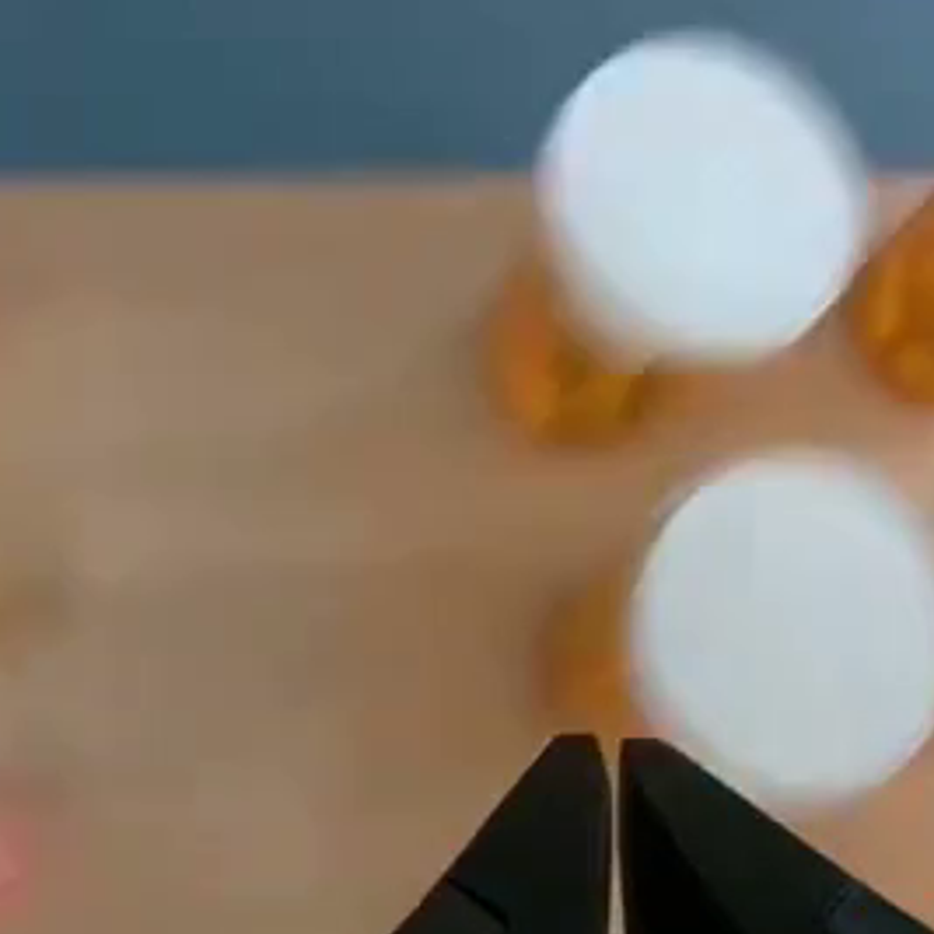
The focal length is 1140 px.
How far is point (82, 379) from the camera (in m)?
0.196
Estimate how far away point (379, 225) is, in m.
0.212
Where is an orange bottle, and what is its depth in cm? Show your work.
Position in the image: (795, 631)
Edges: (659, 528), (895, 772)
Span in pixels = sqrt((895 - 659)**2 + (772 - 528)**2) = 339 px
Actual span ~ 4.4 cm
Depth = focal length * actual span / span in pixels = 1140 * 4.4 / 339 = 14.8 cm
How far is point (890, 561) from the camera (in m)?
0.151
